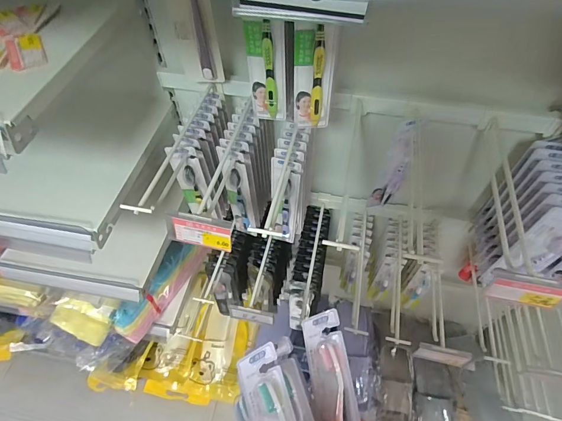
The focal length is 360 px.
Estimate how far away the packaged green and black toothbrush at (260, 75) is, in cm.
42.9
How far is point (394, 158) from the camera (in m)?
0.640
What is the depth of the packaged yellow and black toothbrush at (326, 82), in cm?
41.4
